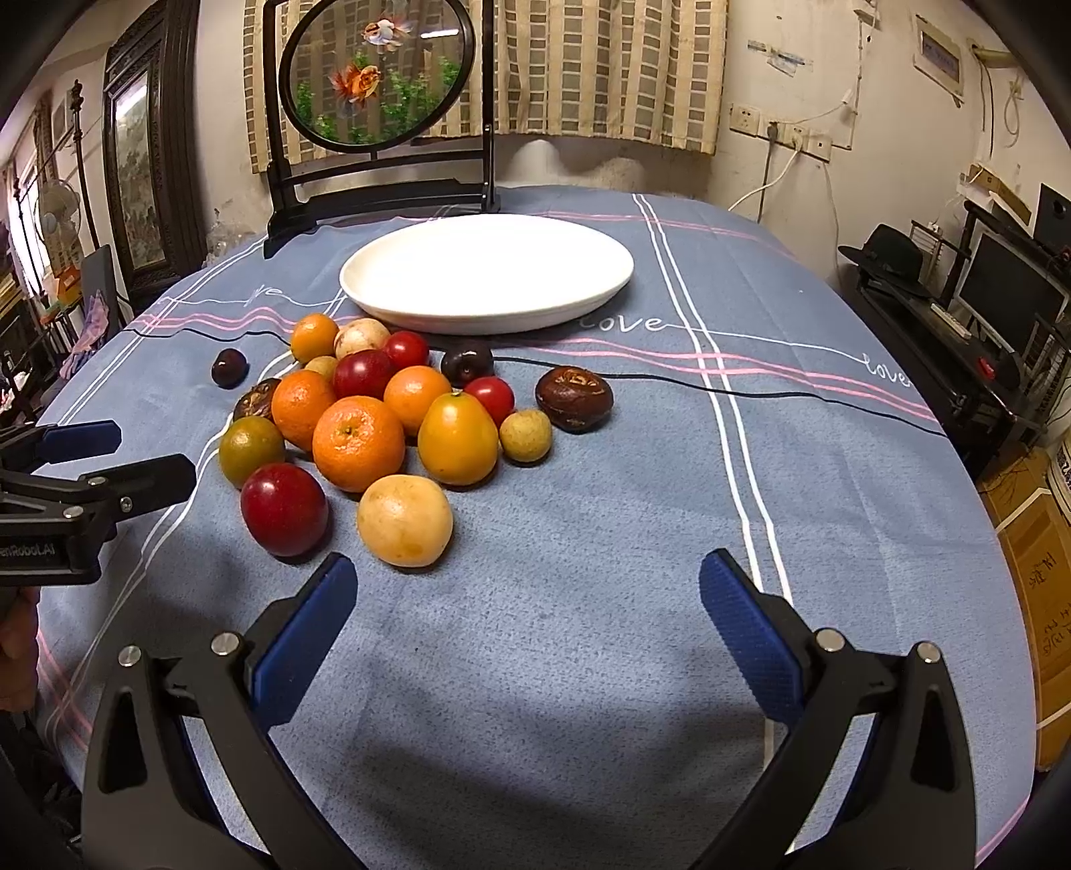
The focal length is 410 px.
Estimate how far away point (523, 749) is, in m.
0.11
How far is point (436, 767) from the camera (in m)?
0.10
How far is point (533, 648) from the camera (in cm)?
13.6
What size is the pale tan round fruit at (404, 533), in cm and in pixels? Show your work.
True span: about 3.7 cm
Edge pixels: (404, 474), (404, 567)
Apparent span = 567 - 474 = 93 px
